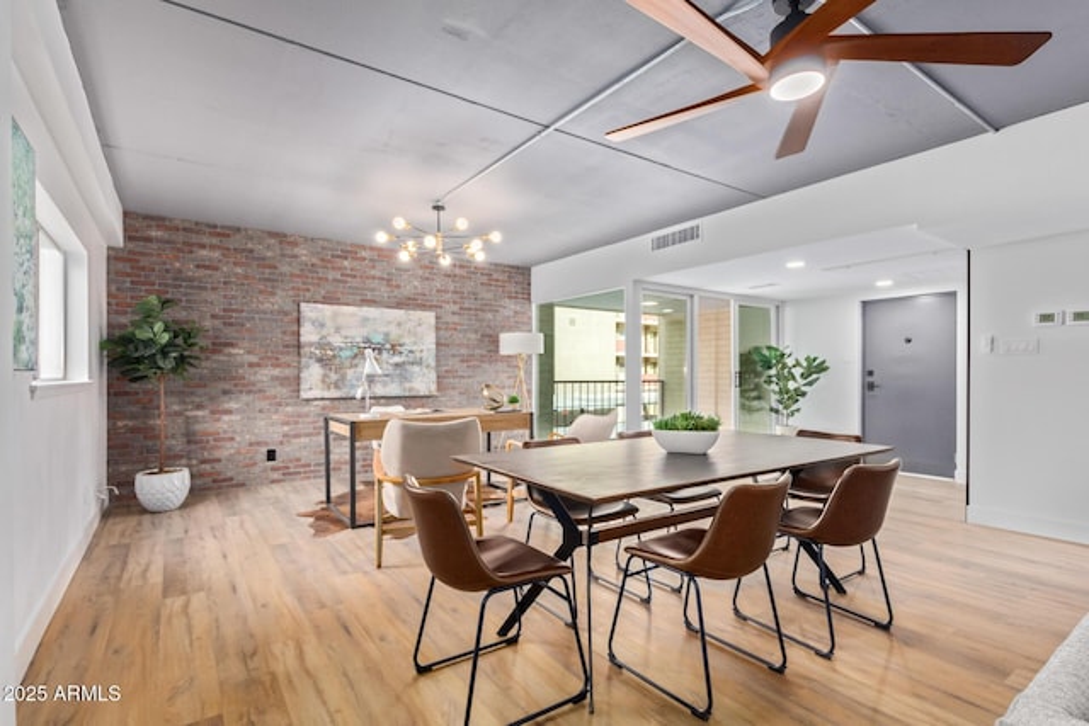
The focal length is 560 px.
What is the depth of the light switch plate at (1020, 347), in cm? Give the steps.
Edge pixels: (996, 346), (1040, 346)
Physical size ≈ 30.5 cm
Size in the image = 1040 - 996 = 44 px
Distance from the camera = focal length · physical size / size in the image = 560 · 30.5 / 44 = 388.2 cm
